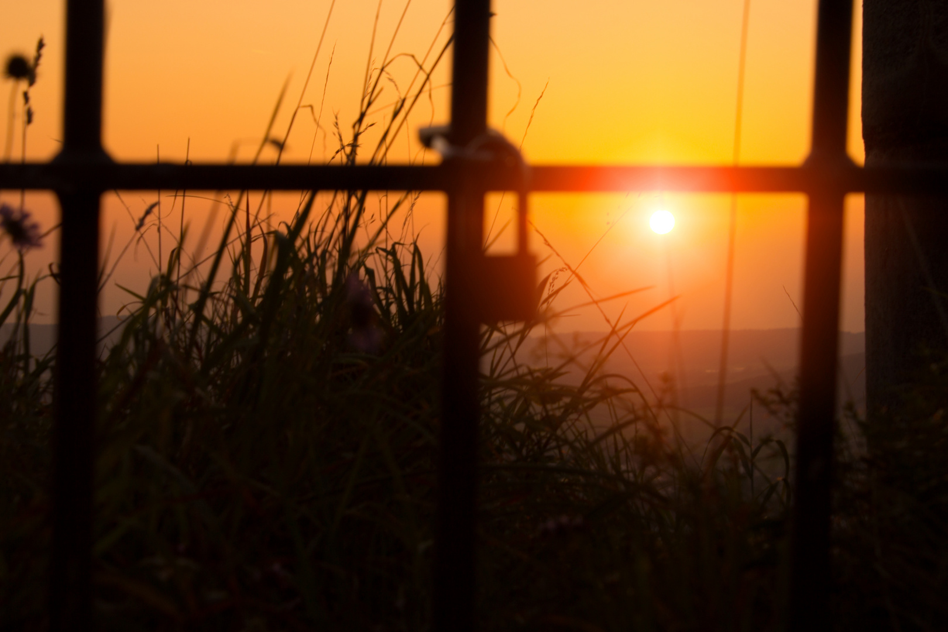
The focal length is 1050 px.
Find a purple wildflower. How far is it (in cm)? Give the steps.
Location: (362, 316)
Edges: (354, 272), (368, 353)
Size in pixels = sqrt((368 - 354)**2 + (353 - 272)**2) = 82 px
Actual size ~ 4.5 cm
Distance = focal length * actual size / size in pixels = 1050 * 4.5 / 82 = 57.6 cm
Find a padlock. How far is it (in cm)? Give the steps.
Location: (497, 271)
Edges: (476, 138), (518, 318)
Size in pixels = sqrt((518 - 476)**2 + (318 - 138)**2) = 185 px
Actual size ~ 7.5 cm
Distance = focal length * actual size / size in pixels = 1050 * 7.5 / 185 = 42.6 cm
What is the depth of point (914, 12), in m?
0.780
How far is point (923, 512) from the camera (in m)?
0.491
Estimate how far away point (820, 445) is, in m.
0.450
